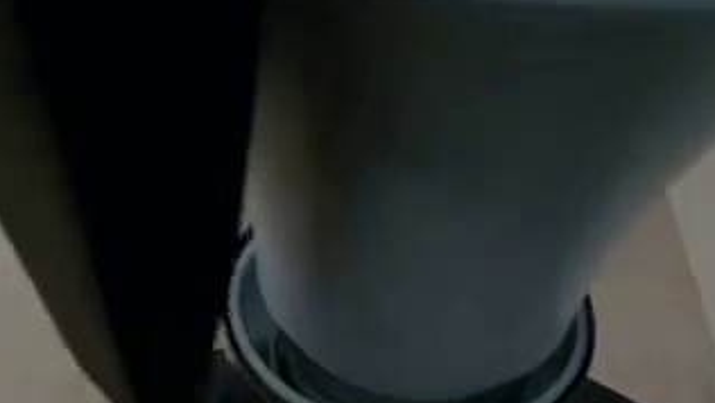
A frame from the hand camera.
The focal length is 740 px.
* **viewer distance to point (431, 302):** 6.3 centimeters
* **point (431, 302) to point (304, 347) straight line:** 1.7 centimeters
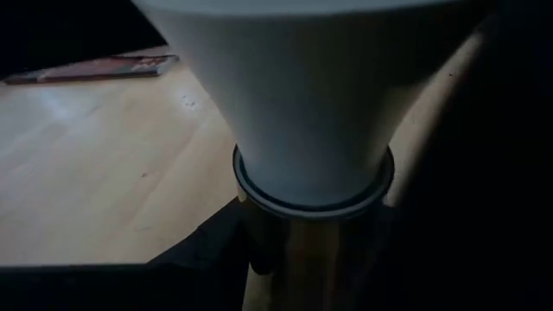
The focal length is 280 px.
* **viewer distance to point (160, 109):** 28.4 centimeters
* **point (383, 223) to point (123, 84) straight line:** 36.1 centimeters
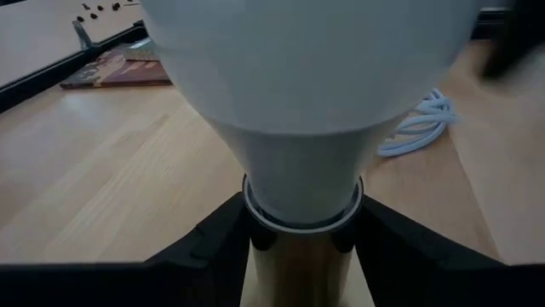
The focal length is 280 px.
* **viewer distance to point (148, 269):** 3.5 centimeters
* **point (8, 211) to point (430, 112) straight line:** 32.1 centimeters
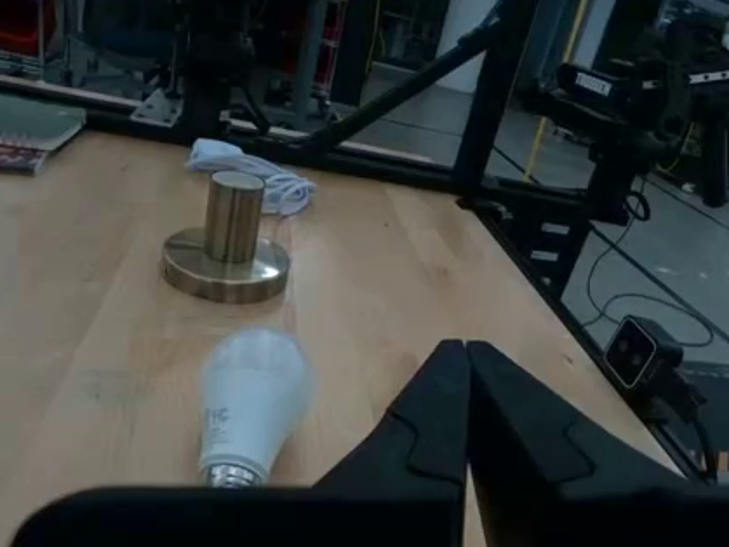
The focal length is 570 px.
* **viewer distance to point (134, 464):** 28.9 centimeters
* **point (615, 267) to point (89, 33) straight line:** 297.2 centimeters
